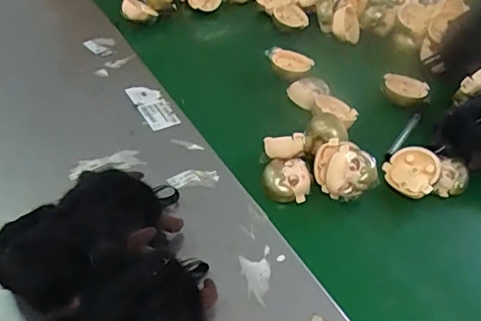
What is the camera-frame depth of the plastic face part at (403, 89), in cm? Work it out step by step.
Opposite edges: (383, 83), (429, 94)
True span across the view ≈ 5.6 cm
Span in pixels = √((429 - 383)² + (94 - 83)²) = 47 px
Focal length ≈ 500 px
Depth = focal length · true span / span in pixels = 500 · 5.6 / 47 = 59.6 cm
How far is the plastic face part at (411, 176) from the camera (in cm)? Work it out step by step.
Opposite edges: (381, 168), (440, 168)
True span across the view ≈ 5.8 cm
Span in pixels = 440 - 381 = 59 px
Depth = focal length · true span / span in pixels = 500 · 5.8 / 59 = 49.2 cm
